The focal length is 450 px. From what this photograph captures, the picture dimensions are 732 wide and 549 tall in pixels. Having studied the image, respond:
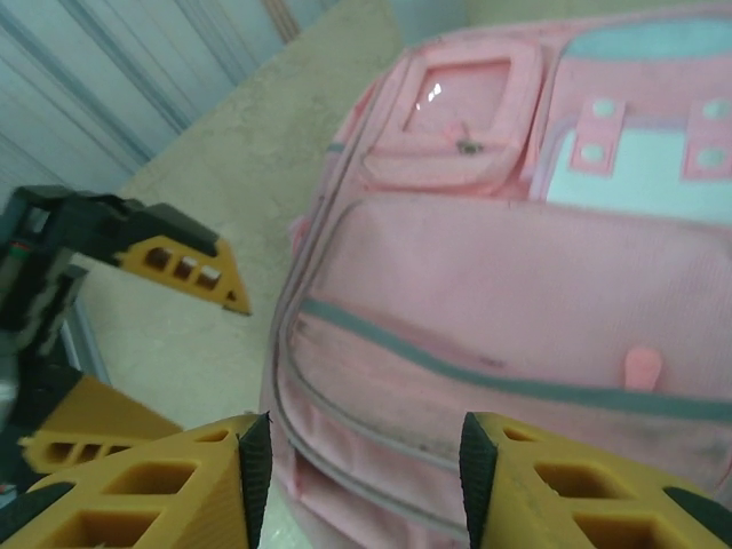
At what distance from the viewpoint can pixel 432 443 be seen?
20.7 cm

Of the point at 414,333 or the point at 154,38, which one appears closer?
the point at 414,333

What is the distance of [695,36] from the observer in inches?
11.07

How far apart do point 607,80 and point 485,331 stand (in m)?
0.19

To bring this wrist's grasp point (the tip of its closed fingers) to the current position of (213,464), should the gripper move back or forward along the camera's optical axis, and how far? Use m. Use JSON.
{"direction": "back", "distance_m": 0.024}

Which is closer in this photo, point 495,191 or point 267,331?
point 495,191

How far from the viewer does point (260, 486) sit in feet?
0.28

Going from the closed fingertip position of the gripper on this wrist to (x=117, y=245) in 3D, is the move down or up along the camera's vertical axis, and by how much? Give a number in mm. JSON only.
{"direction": "up", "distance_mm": 46}

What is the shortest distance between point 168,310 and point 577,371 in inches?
15.23

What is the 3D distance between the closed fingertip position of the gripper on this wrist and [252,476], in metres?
0.03

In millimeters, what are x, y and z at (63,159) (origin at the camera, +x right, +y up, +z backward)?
(-423, 158, -614)

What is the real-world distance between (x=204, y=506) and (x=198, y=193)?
53.0cm

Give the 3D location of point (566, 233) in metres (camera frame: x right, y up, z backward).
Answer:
(0.106, 0.021, -0.237)

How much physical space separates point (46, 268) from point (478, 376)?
0.18m

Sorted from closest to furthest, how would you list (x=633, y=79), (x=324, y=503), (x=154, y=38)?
(x=324, y=503) → (x=633, y=79) → (x=154, y=38)

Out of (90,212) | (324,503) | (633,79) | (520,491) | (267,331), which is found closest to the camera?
(520,491)

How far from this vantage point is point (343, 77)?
548 millimetres

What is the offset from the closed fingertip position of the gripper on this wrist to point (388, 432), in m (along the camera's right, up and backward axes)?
(0.009, -0.043, -0.125)

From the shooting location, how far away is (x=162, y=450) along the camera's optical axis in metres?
0.07

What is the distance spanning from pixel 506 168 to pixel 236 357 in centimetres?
26.5

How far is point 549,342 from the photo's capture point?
8.20 inches

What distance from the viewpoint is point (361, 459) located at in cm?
22.3

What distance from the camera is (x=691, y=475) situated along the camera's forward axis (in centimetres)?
17.5

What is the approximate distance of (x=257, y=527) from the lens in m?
0.09

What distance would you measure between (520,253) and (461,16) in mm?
333

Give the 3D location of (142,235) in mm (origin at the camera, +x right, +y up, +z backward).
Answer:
(-88, 15, -173)
